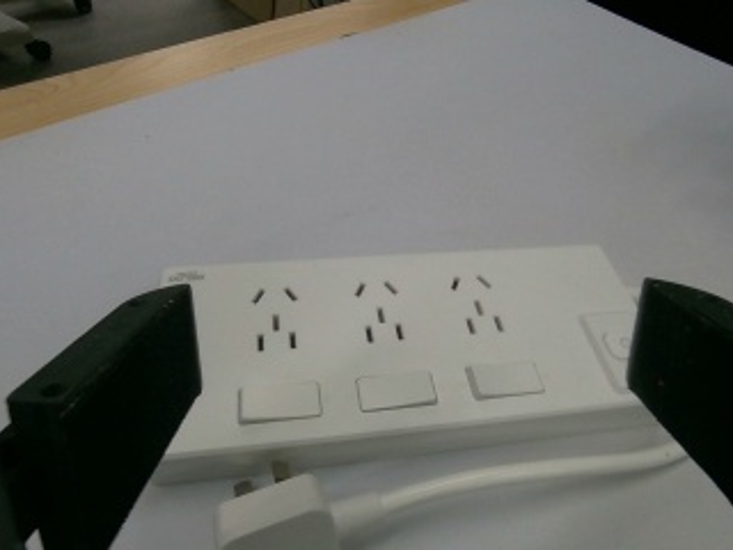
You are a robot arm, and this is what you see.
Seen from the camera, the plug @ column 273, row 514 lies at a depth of 0.15 meters.
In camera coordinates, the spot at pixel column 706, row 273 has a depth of 0.28 meters.
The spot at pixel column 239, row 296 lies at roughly 0.21 meters from the camera.
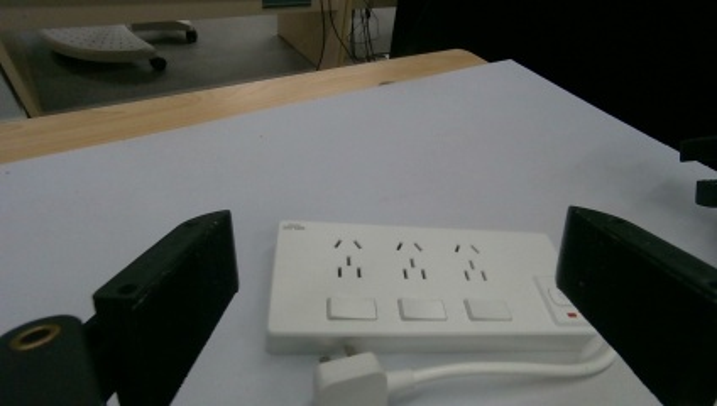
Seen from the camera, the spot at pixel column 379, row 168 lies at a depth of 0.36 meters.
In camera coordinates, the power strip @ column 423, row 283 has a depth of 0.24 meters.
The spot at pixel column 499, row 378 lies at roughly 0.23 meters from the camera.
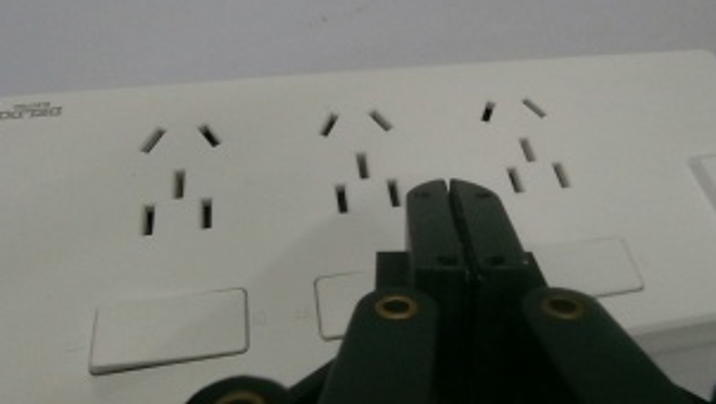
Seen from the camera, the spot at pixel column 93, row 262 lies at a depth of 0.11 meters.
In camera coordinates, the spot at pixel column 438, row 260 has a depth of 0.08 meters.
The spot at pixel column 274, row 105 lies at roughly 0.14 meters from the camera.
